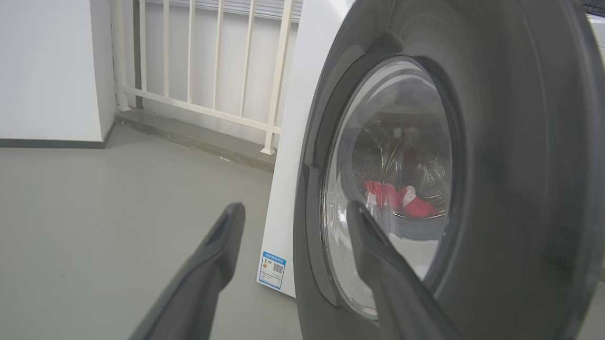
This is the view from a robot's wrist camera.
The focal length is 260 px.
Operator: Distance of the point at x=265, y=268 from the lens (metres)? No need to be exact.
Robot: 0.68 m
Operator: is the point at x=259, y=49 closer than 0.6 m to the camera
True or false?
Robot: False
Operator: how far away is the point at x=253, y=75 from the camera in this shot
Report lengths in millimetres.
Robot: 1154 mm
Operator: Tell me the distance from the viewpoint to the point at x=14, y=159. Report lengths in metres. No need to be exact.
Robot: 1.00 m
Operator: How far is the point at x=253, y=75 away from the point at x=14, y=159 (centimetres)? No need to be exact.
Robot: 109 cm
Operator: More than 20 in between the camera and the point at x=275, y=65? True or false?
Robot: True
